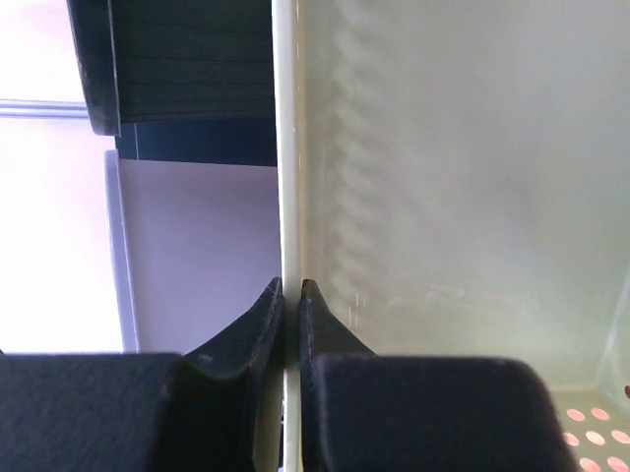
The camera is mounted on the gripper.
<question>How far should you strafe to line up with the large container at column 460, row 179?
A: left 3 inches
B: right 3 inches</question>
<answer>B: right 3 inches</answer>
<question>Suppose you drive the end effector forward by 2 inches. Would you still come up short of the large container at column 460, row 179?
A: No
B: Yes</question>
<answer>B: Yes</answer>
